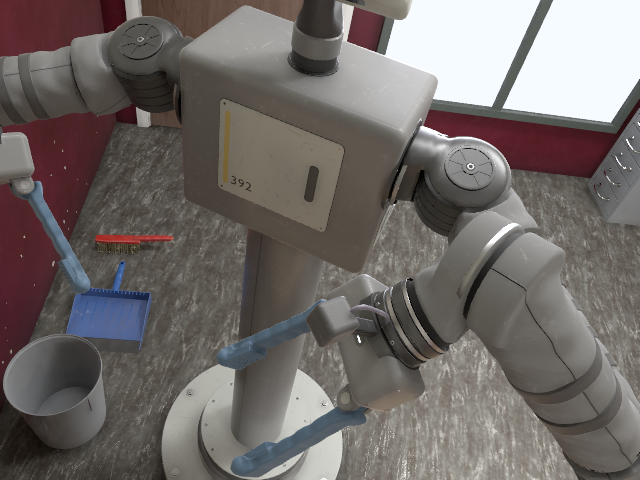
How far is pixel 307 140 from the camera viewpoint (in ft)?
2.322

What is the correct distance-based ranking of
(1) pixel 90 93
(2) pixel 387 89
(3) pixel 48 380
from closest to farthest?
(2) pixel 387 89
(1) pixel 90 93
(3) pixel 48 380

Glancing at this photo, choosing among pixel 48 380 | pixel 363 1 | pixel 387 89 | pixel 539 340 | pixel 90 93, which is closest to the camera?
pixel 539 340

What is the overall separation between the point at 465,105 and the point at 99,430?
6.532 ft

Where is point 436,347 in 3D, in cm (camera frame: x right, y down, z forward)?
(8.5, 7.9, 40.3)

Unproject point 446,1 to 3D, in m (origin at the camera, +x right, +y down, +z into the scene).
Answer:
(0.504, -0.951, 2.195)

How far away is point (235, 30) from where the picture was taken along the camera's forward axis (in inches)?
29.63

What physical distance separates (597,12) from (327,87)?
204.1cm

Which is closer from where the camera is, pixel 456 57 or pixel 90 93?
pixel 90 93

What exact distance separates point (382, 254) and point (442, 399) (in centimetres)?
65.8

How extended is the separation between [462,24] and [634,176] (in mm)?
1067

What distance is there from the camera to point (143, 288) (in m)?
2.005

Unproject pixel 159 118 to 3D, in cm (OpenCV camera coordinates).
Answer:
(-75.8, -57.3, 260.0)

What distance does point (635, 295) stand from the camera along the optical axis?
2.377 meters

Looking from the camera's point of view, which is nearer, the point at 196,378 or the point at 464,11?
the point at 196,378

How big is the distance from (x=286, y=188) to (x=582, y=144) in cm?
241.9

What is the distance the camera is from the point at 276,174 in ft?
2.523

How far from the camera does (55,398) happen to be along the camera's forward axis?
168.2cm

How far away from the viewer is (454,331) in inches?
15.86

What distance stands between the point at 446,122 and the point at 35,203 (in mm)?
2317

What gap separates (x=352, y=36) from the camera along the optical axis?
7.571 feet

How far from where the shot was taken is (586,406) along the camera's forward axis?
43.1 cm

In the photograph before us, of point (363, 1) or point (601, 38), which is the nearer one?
point (363, 1)
